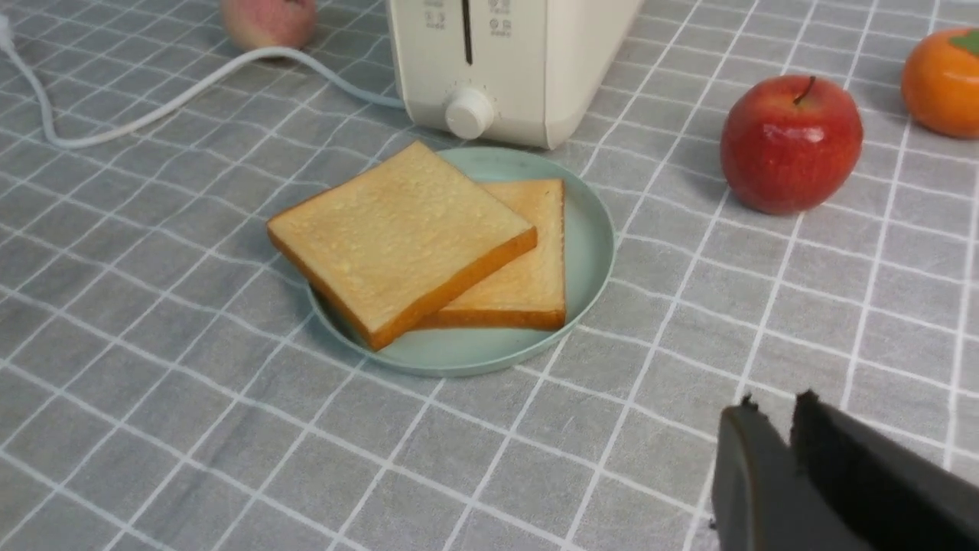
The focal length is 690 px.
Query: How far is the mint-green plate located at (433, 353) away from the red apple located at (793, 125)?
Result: Approx. 24.1 cm
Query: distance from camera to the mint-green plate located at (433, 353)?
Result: Approx. 38.3 cm
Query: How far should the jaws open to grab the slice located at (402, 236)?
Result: Approx. 11.6 cm
